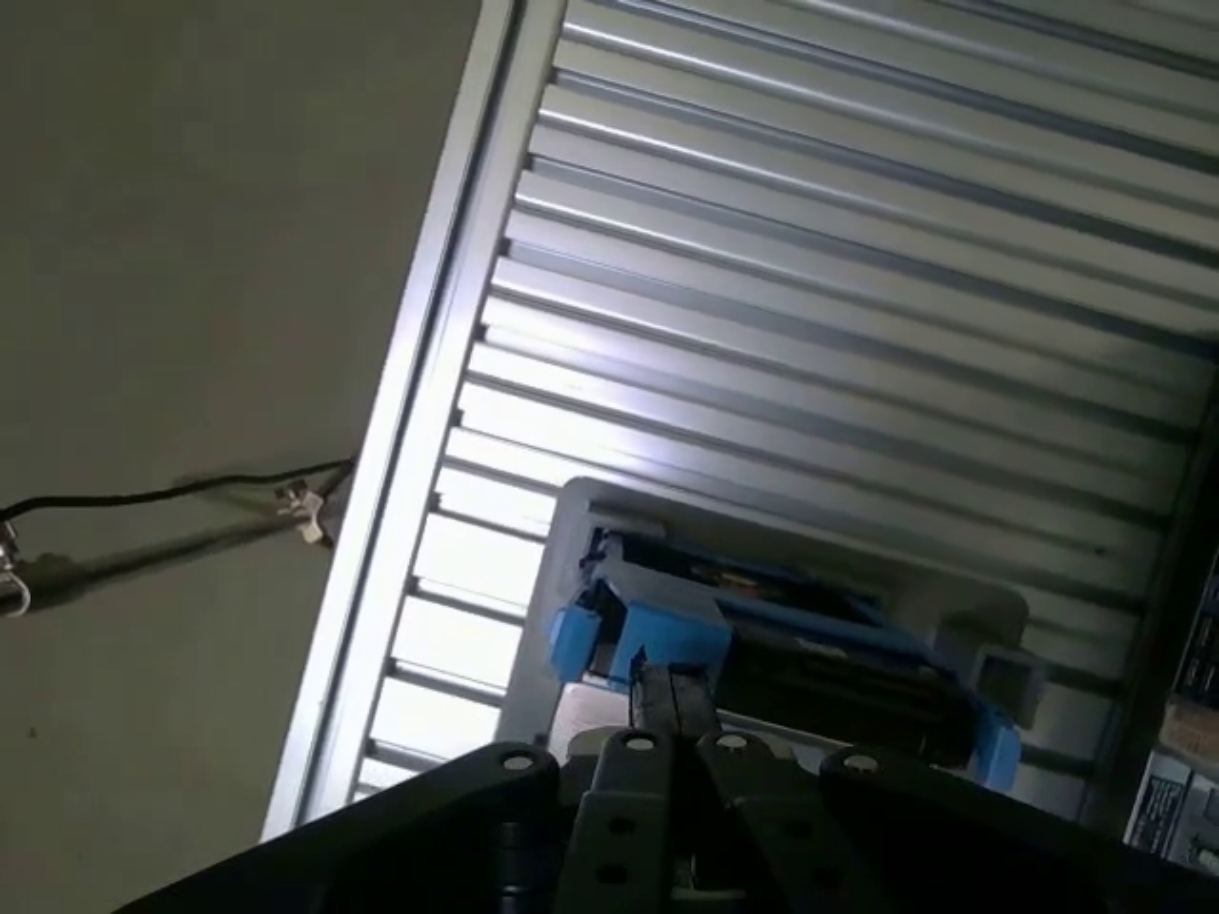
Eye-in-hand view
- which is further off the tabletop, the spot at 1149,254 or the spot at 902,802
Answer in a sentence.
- It's the spot at 902,802.
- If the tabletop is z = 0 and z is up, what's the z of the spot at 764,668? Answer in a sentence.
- Its height is 157 millimeters.
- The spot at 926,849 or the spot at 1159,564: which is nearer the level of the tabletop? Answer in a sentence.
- The spot at 1159,564 is lower.
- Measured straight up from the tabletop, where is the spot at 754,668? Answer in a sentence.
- Its height is 157 millimeters.
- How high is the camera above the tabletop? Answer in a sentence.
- It's 345 millimeters up.
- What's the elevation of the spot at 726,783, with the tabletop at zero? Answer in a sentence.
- Its height is 245 millimeters.
